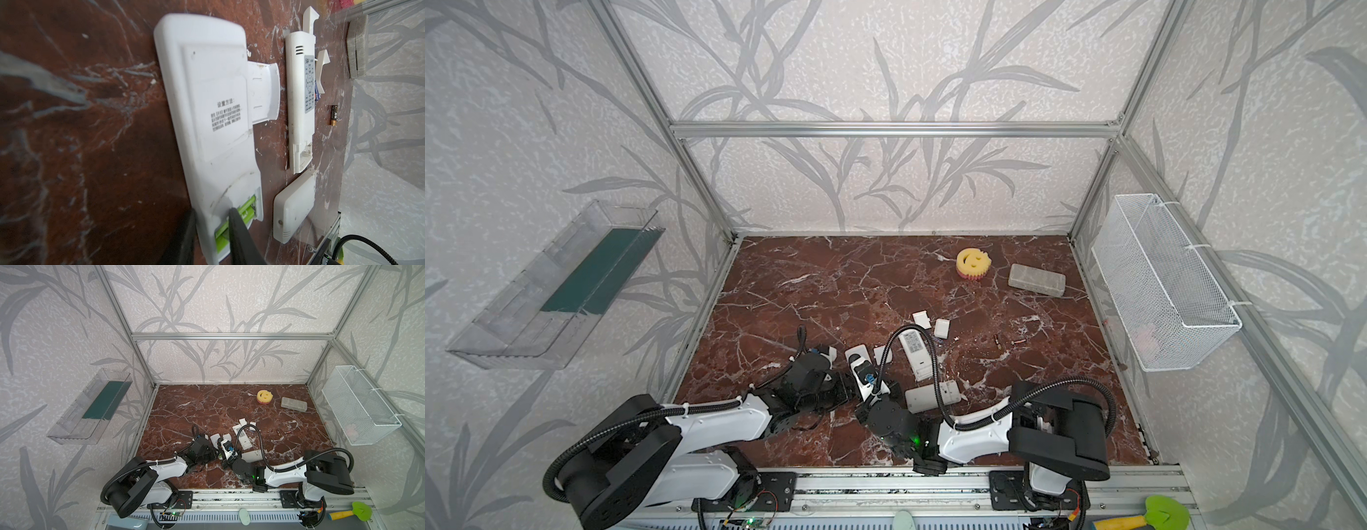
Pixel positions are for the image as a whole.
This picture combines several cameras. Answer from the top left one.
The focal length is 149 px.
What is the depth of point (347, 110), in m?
0.499
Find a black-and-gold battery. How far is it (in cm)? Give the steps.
Pixel: (334, 115)
Endpoints: (334, 125), (335, 105)
Apparent size = √((335 - 334)² + (125 - 105)²) = 20 px
True size ≈ 4.3 cm
Depth = focal length · true size / apparent size = 149 · 4.3 / 20 = 32.0 cm
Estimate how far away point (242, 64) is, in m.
0.093
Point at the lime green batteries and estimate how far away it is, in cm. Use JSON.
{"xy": [247, 209], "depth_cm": 11.0}
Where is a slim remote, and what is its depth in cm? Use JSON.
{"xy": [299, 103], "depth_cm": 16.8}
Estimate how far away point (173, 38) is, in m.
0.066
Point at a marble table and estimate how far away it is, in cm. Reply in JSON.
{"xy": [80, 114], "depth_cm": 5.8}
